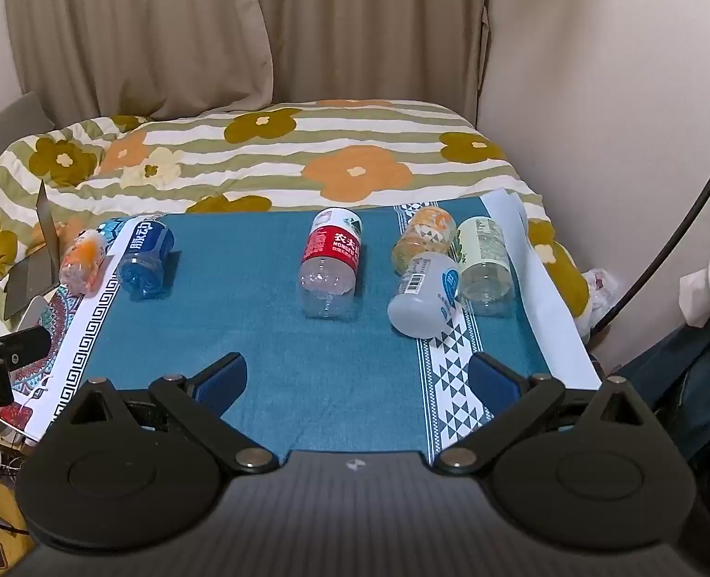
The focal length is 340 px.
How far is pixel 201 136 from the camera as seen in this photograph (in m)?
1.057

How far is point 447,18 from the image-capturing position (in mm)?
1086

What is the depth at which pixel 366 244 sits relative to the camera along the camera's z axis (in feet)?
1.476

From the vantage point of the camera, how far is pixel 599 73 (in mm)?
593

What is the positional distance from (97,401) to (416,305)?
0.279m

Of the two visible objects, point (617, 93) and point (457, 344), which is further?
point (617, 93)

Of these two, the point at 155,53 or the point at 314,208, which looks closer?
the point at 314,208

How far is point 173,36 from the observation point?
0.995 meters

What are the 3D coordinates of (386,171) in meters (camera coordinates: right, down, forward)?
(0.084, -0.311, 0.893)

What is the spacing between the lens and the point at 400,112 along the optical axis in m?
1.141

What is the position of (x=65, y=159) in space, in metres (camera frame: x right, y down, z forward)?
(-1.112, -0.478, 0.914)

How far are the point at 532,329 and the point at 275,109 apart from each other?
3.880ft

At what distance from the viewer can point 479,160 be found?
917 millimetres

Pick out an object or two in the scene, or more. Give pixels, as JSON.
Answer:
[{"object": "black cable", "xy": [666, 248]}]

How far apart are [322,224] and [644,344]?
783 millimetres

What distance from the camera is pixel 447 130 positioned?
107.6 cm

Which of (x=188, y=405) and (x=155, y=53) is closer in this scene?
(x=188, y=405)

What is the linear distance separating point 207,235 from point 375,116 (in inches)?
34.57
